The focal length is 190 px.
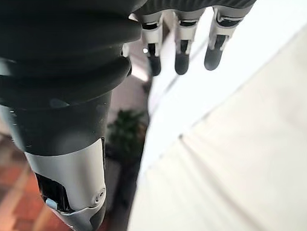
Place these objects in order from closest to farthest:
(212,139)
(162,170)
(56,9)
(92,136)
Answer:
(56,9)
(92,136)
(212,139)
(162,170)

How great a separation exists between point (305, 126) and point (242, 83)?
0.20 meters

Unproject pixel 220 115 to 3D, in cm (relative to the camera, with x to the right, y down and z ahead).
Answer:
(17.8, 0.0, 49.9)

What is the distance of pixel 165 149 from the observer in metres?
0.69

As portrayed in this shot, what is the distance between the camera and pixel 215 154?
0.46 meters

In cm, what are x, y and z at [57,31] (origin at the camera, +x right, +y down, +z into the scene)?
(-2.4, -2.1, 4.8)

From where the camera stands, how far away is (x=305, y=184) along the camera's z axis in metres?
0.27

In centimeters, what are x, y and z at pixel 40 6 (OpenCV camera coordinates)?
(-2.6, -2.5, 4.5)

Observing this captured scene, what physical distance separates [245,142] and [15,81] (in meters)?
0.42

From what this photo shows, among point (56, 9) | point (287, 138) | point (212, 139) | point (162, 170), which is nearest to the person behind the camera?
point (56, 9)

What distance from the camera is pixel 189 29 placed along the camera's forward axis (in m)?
0.14

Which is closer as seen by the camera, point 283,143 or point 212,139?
point 283,143

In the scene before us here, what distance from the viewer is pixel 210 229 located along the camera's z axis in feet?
1.27

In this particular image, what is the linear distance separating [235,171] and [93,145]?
1.266ft

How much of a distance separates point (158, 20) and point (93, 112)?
98 millimetres

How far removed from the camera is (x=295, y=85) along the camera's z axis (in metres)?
0.36

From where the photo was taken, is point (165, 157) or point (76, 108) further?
point (165, 157)

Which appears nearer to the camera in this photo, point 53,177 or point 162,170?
point 53,177

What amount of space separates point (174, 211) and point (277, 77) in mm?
404

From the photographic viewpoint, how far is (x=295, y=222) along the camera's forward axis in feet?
0.88

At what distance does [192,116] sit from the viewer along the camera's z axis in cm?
62.0

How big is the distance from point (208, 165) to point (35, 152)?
44.9 cm

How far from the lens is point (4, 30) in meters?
0.04
